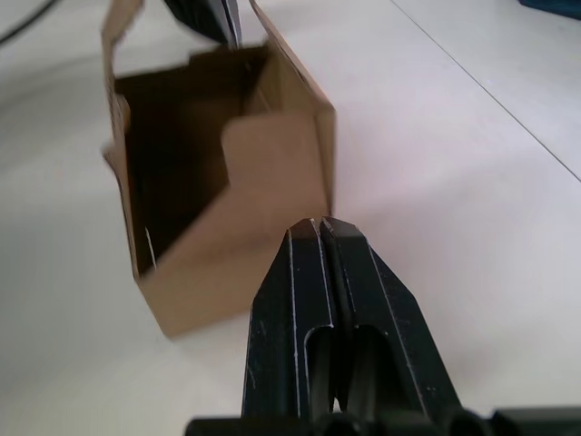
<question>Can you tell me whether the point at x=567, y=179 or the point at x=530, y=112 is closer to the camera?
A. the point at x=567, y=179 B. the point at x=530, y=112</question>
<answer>A</answer>
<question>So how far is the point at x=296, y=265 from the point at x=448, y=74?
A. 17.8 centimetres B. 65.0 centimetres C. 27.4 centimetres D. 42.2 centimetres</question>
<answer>C</answer>
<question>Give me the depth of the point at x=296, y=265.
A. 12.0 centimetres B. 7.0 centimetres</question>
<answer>B</answer>
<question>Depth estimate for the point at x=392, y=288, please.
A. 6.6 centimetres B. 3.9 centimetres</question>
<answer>A</answer>
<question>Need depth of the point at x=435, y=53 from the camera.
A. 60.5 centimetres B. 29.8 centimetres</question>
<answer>B</answer>
